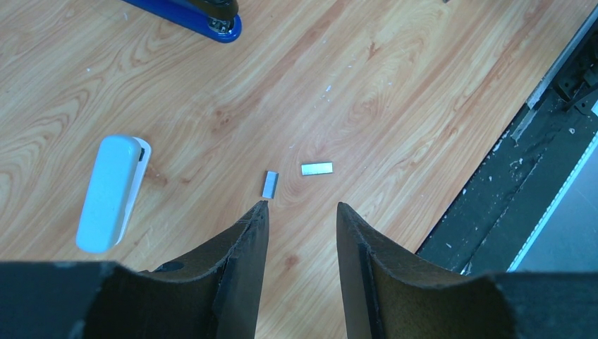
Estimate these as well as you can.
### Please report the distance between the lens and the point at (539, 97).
16.6 in

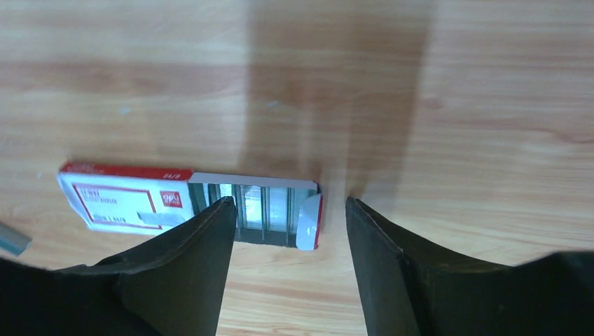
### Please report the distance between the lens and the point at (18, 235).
7.7 in

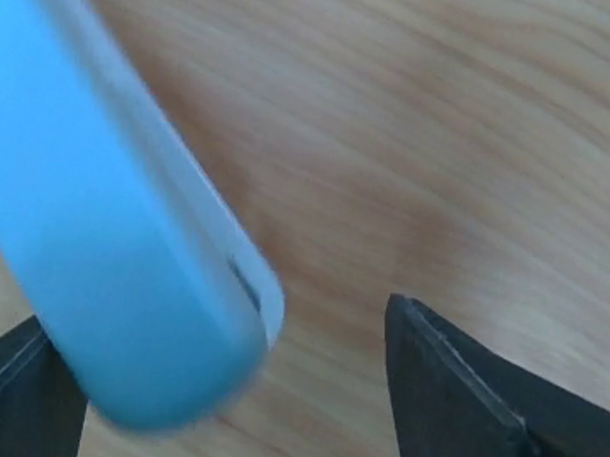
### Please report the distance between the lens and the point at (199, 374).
4.4 in

